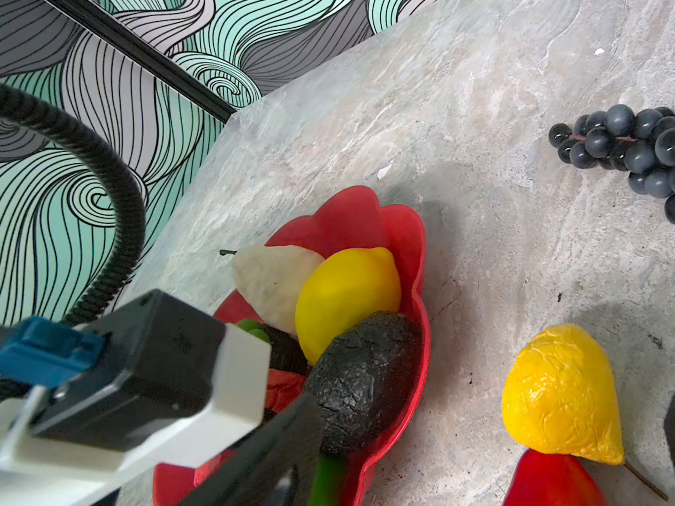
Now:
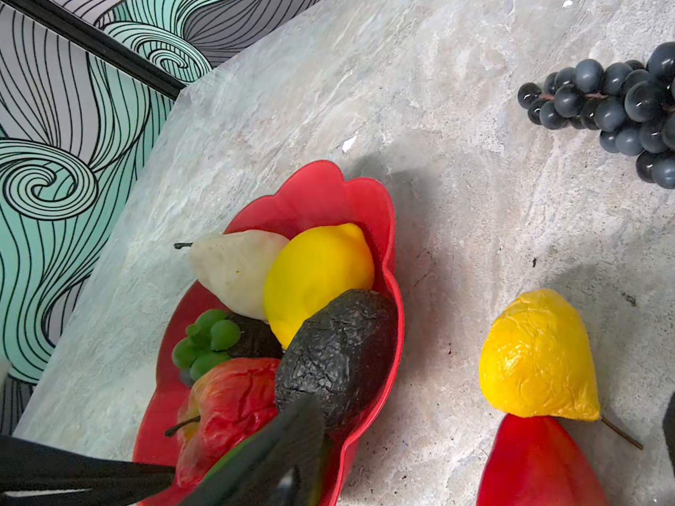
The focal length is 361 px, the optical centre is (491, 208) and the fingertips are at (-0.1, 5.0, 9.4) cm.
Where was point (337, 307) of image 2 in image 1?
[365, 327]
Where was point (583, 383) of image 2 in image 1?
[608, 423]
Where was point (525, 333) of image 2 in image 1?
[551, 366]
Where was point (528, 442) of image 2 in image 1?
[548, 480]
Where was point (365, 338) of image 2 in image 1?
[390, 359]
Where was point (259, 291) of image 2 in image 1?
[292, 305]
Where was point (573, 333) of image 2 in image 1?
[599, 369]
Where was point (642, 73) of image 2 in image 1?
[672, 120]
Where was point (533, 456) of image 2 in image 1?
[552, 496]
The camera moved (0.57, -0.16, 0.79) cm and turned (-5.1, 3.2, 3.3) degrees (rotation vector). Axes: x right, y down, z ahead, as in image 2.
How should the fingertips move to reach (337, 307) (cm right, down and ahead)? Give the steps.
In image 1: (365, 327)
Lens distortion: small
Corrected for the turn = (365, 327) rotated by (5.1, -3.2, -3.3) degrees = (352, 302)
Shift in x = 352 − 337 = 15 px
Pixels from centre = 352 − 491 = -139 px
Depth = (focal length × move right − pixels from centre × move ahead) / shift = (361 × 0.57 − (-139) × 0.79) / 15 = (205.77 − (-109.81)) / 15 = 315.58 / 15 = 21.0 cm
Right of the camera ≈ -9.1 cm
Down from the camera ≈ 5.4 cm
Offset = (right, down, depth) − fingertips = (-9.1, 5.4, 21.0) − (-0.1, 5.0, 9.4) = (-9.0, 0.4, 11.6) cm
If I closed now, would that point be between the fingertips? no
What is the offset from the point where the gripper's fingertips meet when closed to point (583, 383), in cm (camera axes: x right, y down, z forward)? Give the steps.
In image 1: (608, 423)
Lens distortion: small, but non-square pixels can throw off triangulation
Depth by eye ≈ 16.0 cm
Right of the camera ≈ 4.1 cm
Down from the camera ≈ 7.3 cm
Offset = (right, down, depth) − fingertips = (4.1, 7.3, 16.0) − (-0.1, 5.0, 9.4) = (4.2, 2.3, 6.6) cm
If I closed now, would that point be between the fingertips? no
